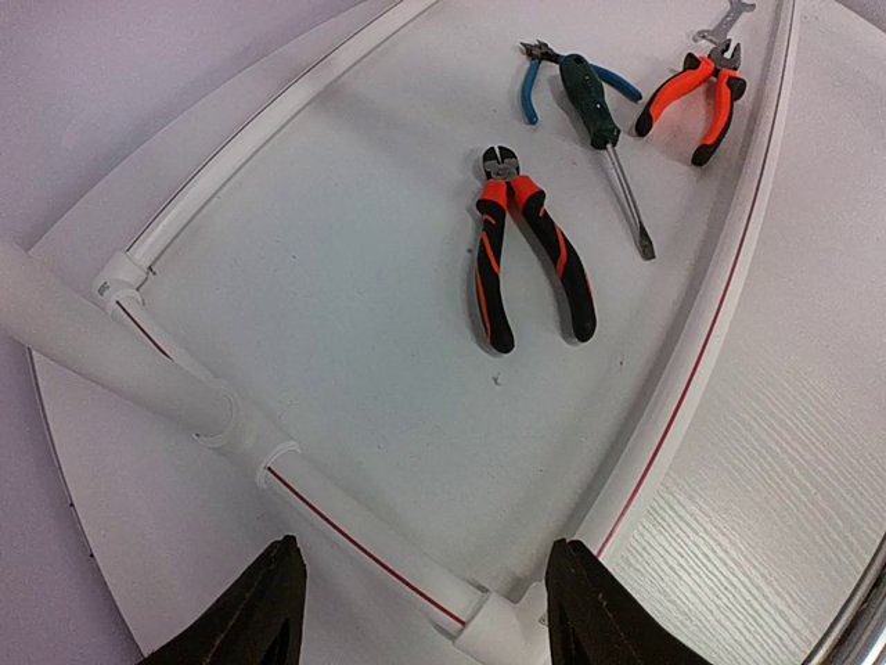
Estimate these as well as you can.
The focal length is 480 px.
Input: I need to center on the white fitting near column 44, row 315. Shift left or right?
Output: Left
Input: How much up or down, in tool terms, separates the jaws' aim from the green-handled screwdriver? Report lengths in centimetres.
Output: Up 12.4 cm
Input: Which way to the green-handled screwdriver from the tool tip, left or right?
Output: Right
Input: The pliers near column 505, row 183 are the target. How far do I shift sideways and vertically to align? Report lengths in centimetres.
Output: Right 5.1 cm / up 4.3 cm
